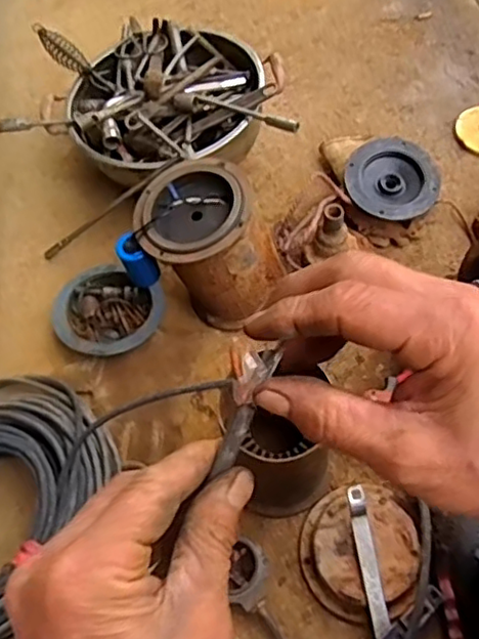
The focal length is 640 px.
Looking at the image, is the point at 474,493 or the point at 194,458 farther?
the point at 194,458

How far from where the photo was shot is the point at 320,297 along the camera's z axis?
0.240 m

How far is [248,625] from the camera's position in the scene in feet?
2.374

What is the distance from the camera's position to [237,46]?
39.83 inches

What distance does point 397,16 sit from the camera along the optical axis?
4.089ft

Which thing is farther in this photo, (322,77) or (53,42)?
(322,77)

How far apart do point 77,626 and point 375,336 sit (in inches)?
5.44

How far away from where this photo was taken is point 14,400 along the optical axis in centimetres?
80.8

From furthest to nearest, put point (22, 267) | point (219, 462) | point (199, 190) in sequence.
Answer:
point (22, 267), point (199, 190), point (219, 462)

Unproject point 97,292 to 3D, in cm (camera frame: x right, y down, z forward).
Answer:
(-19.5, -3.9, 90.9)

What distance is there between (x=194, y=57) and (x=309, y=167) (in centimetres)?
25.7

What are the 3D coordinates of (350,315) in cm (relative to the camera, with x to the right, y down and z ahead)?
(4.1, -0.1, 23.0)

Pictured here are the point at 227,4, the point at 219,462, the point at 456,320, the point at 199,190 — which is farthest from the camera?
the point at 227,4

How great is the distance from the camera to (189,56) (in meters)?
1.036

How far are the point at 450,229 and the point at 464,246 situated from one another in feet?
0.128

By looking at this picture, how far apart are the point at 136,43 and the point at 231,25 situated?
0.984ft

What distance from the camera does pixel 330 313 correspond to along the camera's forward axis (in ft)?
0.770

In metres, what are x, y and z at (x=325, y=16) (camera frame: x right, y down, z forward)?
(0.172, -0.603, 1.244)

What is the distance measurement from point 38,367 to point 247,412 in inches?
27.13

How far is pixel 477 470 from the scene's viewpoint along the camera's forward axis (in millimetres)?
227

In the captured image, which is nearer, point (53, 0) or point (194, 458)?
point (194, 458)

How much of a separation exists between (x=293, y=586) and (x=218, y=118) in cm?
64.4

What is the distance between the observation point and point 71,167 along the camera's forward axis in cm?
105.2
